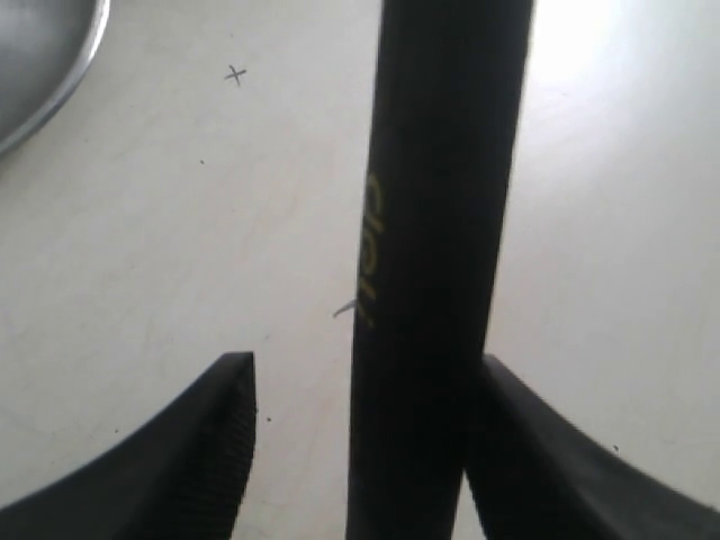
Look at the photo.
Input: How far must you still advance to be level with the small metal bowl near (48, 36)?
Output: Close to 0.112 meters.
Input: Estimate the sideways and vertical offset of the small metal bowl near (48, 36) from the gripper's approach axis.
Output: You'd move 0.112 meters left and 0.071 meters up.
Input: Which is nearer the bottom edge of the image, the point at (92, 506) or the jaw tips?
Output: The point at (92, 506) is nearer the bottom of the image than the jaw tips.
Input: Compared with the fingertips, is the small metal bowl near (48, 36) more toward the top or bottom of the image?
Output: The small metal bowl near (48, 36) is nearer the top of the image than the fingertips.
